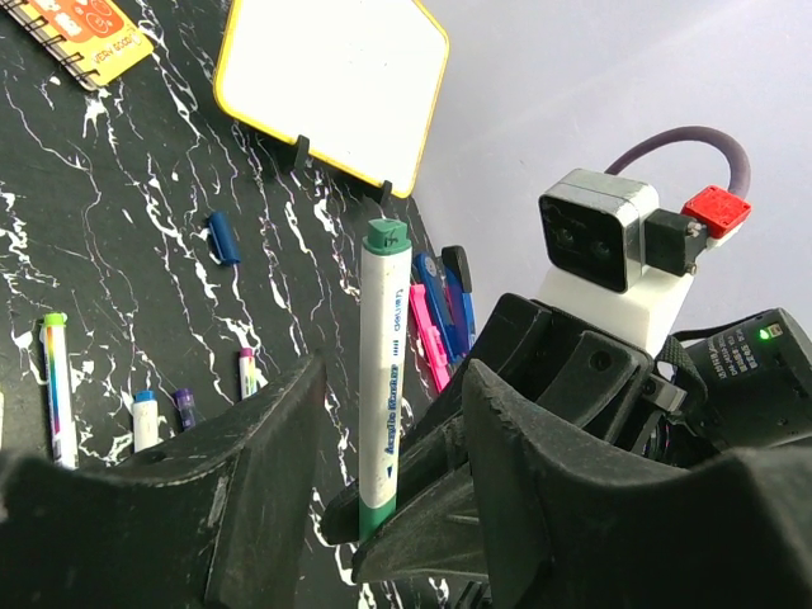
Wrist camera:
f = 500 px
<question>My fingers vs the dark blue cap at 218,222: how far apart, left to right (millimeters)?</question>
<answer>137 mm to the left.</answer>
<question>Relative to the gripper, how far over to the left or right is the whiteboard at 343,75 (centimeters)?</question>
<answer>6 cm to the left.</answer>
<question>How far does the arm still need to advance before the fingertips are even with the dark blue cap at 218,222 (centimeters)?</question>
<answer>21 cm.</answer>
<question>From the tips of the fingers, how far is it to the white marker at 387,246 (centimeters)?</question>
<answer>4 cm.</answer>
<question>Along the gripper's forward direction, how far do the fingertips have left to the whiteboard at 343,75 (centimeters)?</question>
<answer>41 cm.</answer>
